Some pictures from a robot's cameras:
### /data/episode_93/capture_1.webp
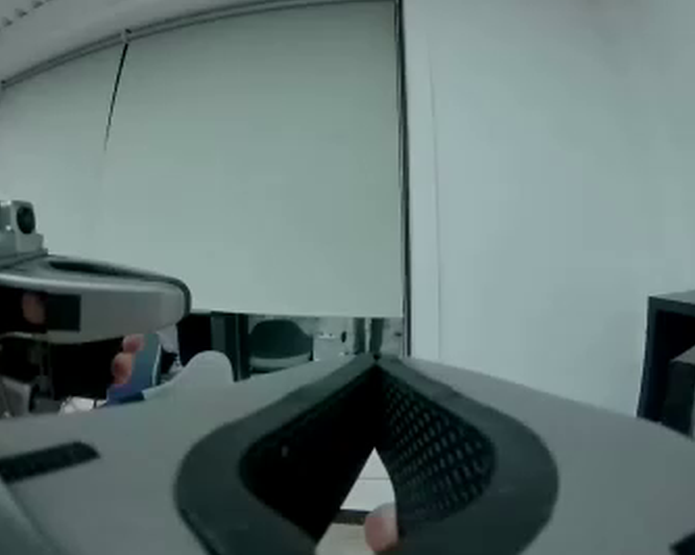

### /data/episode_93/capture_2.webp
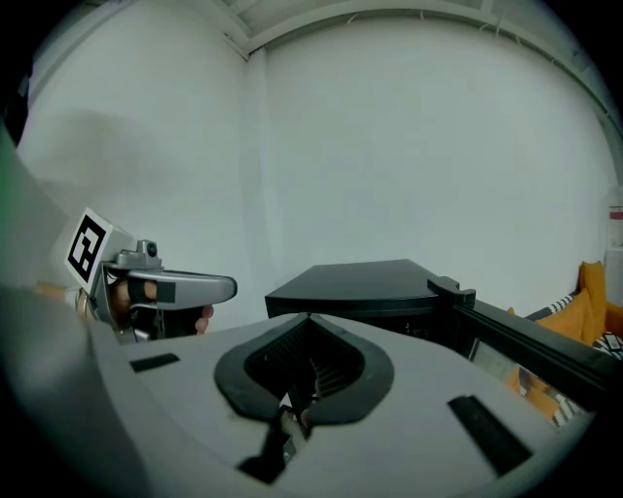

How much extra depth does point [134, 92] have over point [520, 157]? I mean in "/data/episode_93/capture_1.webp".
0.407 m.

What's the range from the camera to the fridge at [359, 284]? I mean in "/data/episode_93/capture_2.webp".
0.315 m.

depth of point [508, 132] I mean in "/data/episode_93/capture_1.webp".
1.055 m.

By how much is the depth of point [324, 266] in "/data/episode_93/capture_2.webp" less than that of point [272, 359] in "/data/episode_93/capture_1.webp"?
1.509 m.

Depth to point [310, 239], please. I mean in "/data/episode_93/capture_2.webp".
0.623 m.

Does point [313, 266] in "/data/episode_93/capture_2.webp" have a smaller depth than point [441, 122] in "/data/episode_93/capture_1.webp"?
Yes.

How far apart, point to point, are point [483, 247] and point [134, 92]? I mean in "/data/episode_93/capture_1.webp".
2.037 m.

